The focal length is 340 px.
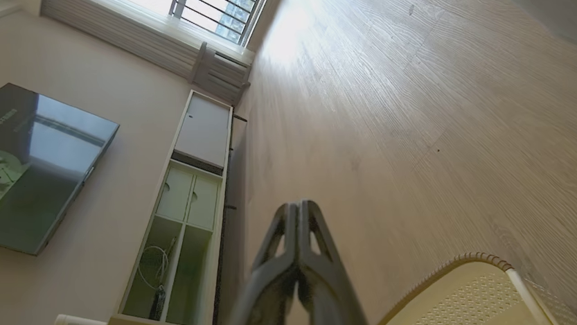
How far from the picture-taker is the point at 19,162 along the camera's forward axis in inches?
69.71

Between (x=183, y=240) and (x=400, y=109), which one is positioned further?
(x=183, y=240)

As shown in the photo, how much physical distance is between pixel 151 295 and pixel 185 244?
0.888 feet

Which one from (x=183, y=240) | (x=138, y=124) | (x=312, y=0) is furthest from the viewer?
(x=138, y=124)

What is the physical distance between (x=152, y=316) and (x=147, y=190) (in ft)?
3.169

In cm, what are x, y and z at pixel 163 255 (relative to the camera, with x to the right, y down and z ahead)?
(-60.6, 45.0, 167.5)

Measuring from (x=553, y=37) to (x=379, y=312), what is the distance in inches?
24.68

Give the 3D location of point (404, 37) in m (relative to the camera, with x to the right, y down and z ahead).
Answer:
(0.348, -0.377, 1.013)

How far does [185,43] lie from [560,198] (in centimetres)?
339.4

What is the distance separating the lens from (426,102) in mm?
824

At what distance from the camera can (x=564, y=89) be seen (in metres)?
0.519

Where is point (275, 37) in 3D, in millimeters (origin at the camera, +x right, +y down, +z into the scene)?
(-115, -1104, 2991)

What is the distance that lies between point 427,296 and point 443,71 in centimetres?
56.4

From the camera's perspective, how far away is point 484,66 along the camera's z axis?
0.689 metres

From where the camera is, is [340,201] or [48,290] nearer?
[340,201]

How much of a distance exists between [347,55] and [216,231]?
1.020m

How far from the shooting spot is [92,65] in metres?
2.968

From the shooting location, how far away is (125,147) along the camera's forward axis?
235.4 centimetres

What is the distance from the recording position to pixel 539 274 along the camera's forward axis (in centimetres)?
47.1

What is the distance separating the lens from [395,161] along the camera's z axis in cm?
86.9

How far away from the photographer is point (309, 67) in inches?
69.90

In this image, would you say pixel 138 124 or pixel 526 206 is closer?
pixel 526 206

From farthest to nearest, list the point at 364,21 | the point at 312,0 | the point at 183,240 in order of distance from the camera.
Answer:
the point at 312,0
the point at 183,240
the point at 364,21
